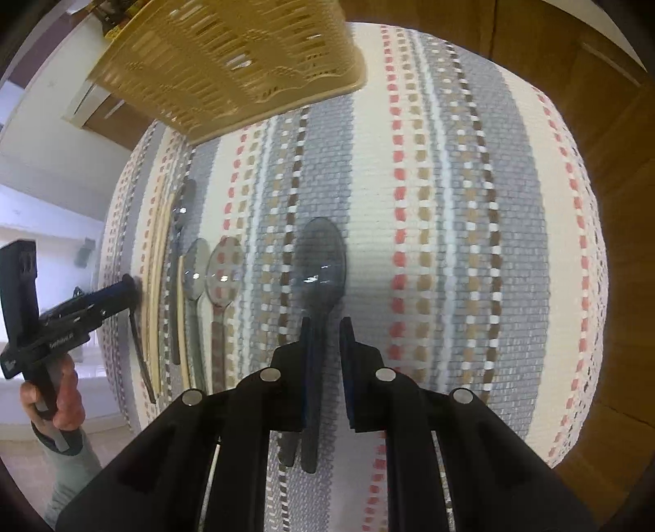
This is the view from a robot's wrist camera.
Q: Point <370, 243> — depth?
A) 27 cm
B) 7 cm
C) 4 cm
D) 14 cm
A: D
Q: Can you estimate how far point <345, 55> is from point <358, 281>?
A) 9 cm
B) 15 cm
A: B
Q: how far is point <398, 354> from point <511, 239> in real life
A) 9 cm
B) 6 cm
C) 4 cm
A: A
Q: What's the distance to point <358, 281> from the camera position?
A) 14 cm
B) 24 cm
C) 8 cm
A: A
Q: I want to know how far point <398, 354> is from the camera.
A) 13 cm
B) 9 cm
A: A
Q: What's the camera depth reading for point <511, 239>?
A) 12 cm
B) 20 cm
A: A
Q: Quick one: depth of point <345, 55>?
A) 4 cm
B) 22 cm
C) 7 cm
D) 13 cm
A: D
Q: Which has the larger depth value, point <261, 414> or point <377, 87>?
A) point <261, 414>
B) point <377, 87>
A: B
